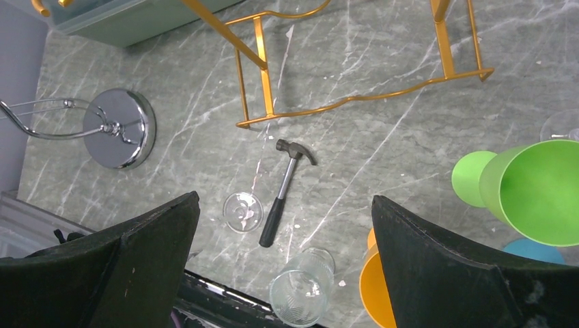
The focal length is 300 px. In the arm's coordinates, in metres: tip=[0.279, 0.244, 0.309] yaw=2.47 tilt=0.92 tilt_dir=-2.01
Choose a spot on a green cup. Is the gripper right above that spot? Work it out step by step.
Green cup: pixel (519, 182)
Going straight down, the gripper lands at: (351, 178)
Gap right in the picture ≈ 0.188 m
Gap up in the picture ≈ 0.000 m
Picture right, in the arm's axes = (cos(yaw), sin(yaw)) = (cos(2.47), sin(2.47)) = (-0.783, 0.622)
Picture up, in the arm's axes = (-sin(yaw), cos(yaw)) = (-0.622, -0.783)
Move = gap right × picture right + gap up × picture up = 0.188 × (-0.783, 0.622) + 0.000 × (-0.622, -0.783) = (-0.147, 0.117) m
Target = tip + move = (0.279, 0.244) + (-0.147, 0.117) = (0.132, 0.361) m
Distance to move = √((-0.147)² + 0.117²) = 0.188 m
Lined up (within 0.02 m)? 0.188 ≥ 0.02, so no
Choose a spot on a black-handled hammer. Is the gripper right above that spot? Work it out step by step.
Black-handled hammer: pixel (294, 148)
Going straight down, the gripper lands at: (351, 178)
Gap right in the picture ≈ -0.080 m
Gap up in the picture ≈ 0.043 m
Picture right, in the arm's axes = (cos(yaw), sin(yaw)) = (cos(2.47), sin(2.47)) = (-0.783, 0.622)
Picture up, in the arm's axes = (-sin(yaw), cos(yaw)) = (-0.622, -0.783)
Move = gap right × picture right + gap up × picture up = -0.080 × (-0.783, 0.622) + 0.043 × (-0.622, -0.783) = (0.036, -0.083) m
Target = tip + move = (0.279, 0.244) + (0.036, -0.083) = (0.315, 0.161) m
Distance to move = √(0.036² + (-0.083)²) = 0.090 m
Lined up (within 0.02 m)? 0.090 ≥ 0.02, so no
